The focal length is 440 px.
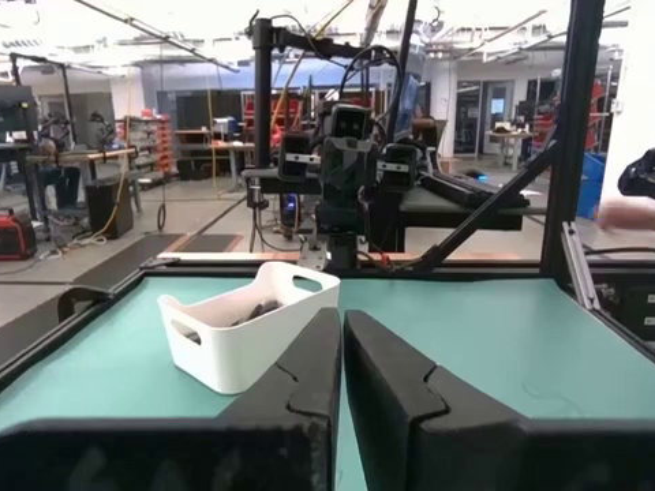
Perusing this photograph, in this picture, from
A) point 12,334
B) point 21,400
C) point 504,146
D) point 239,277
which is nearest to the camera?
point 21,400

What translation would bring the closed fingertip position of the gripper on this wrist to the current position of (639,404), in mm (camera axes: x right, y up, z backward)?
(309, -140, -347)

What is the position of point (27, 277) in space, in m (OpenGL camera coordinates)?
(-2.120, -0.227, -2.987)

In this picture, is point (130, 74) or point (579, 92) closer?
point (579, 92)

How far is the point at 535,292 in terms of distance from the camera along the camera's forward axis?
27.97 inches

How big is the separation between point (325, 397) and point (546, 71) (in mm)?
5474

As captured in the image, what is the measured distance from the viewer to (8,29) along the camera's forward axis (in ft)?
14.641

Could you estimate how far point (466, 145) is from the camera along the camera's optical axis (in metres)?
4.841

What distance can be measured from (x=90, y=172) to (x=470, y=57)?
4.024m

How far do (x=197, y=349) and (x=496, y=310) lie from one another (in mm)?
431

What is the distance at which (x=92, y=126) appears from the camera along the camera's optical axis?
15.161 feet

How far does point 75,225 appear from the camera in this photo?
410.0 cm

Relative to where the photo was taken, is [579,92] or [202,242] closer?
[579,92]

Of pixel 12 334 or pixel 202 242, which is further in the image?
pixel 202 242

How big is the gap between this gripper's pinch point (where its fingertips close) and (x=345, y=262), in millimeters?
696

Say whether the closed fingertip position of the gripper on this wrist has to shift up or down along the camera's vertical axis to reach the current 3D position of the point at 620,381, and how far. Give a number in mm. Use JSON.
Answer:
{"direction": "down", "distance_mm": 128}

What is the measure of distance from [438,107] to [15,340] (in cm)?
422.3

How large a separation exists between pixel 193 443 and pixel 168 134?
542.5cm

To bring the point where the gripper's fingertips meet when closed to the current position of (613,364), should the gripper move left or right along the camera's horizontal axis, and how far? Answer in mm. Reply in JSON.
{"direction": "right", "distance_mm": 325}

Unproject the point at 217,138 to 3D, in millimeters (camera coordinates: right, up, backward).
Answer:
(-1304, 1265, -5168)

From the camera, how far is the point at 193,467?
35 mm

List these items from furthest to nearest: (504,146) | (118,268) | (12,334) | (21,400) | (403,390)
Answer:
(504,146), (118,268), (12,334), (21,400), (403,390)

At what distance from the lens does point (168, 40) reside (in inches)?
186.40

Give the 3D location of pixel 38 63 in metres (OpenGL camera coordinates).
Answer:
(-3.162, 1.997, -4.641)

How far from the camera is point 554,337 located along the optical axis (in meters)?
0.587

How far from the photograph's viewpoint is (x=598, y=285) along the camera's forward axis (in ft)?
2.418

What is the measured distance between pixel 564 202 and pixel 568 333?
0.731ft
